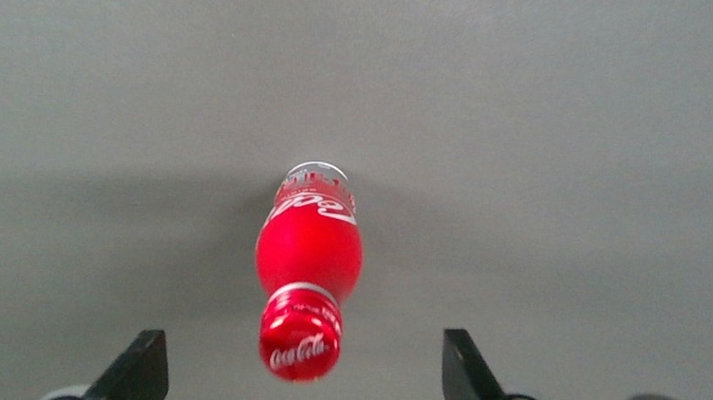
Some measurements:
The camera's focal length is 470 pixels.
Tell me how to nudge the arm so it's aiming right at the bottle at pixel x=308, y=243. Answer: Right: 2 mm, up: 25 mm.
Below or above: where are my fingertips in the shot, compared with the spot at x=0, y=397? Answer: Above.
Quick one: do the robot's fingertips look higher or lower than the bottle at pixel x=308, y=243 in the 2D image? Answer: Lower.
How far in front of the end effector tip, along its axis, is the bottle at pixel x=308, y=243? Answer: 25 mm.
